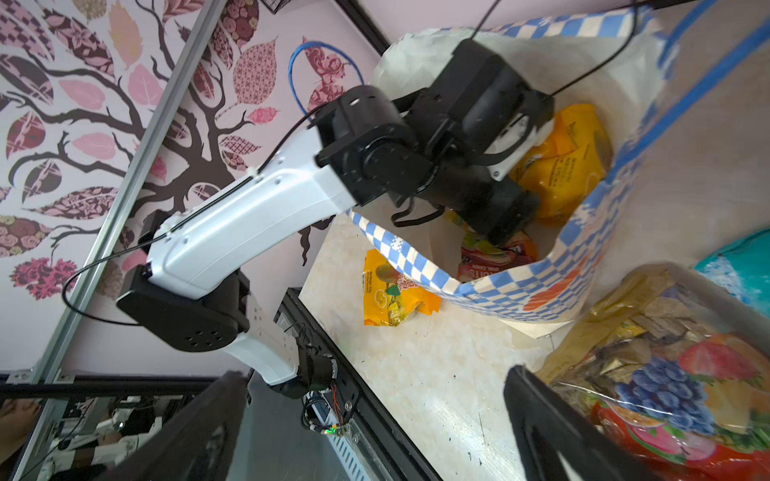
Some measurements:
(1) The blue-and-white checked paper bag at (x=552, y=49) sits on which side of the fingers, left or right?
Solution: right
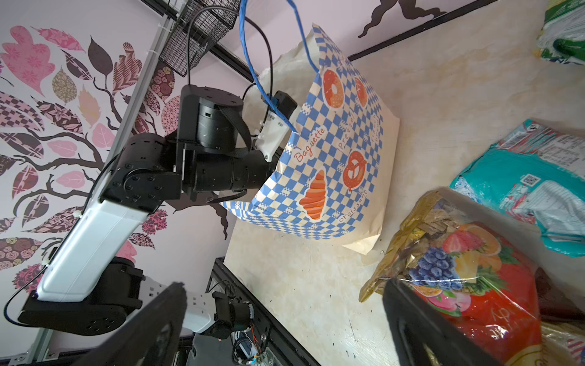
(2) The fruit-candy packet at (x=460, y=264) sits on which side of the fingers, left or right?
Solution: right
